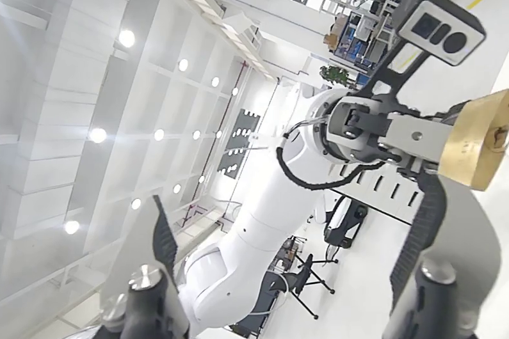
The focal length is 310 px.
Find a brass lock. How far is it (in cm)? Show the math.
Location: (478, 139)
Edges: (454, 123), (505, 144)
Size in the image = sqrt((505 - 454)^2 + (144 - 123)^2) = 55 px
Real size: about 2.6 cm
Distance = focal length * real size / size in the image = 310 * 2.6 / 55 = 14.7 cm
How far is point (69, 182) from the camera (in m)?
3.755
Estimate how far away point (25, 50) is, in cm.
283.1
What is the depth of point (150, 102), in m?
4.527
